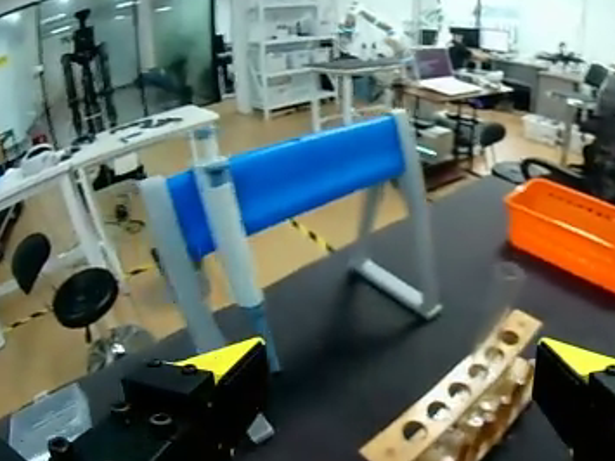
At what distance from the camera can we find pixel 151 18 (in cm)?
461.0

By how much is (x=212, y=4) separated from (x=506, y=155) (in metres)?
4.984

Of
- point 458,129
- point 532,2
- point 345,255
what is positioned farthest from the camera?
point 532,2

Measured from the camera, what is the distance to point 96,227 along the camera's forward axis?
5.267ft

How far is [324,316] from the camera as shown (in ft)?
1.684

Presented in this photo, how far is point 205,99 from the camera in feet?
18.767

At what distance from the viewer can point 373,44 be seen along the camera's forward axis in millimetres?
3374

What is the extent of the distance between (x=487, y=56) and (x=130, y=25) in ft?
17.661

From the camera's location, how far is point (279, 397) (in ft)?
1.324

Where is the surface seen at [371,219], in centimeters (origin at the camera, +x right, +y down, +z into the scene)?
(9.2, -1.6, 52.3)

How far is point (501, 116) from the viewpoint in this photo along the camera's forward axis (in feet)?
13.293

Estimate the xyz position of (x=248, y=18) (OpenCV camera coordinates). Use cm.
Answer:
(-92.5, -272.7, 424.9)

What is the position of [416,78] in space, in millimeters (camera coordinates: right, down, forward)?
(649, -951, 2087)

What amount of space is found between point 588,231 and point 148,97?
591.6 cm

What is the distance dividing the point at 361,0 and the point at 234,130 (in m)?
2.799

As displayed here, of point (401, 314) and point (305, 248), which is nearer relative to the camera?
point (401, 314)

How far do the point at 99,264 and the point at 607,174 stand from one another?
8.000 feet

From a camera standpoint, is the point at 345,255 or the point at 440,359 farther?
the point at 345,255

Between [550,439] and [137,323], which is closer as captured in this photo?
[550,439]

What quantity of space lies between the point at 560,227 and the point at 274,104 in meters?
4.480

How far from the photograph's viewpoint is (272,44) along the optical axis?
14.128ft

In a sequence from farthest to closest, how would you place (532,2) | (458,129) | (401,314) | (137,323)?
(532,2) > (458,129) > (137,323) > (401,314)

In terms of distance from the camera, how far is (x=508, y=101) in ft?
14.753
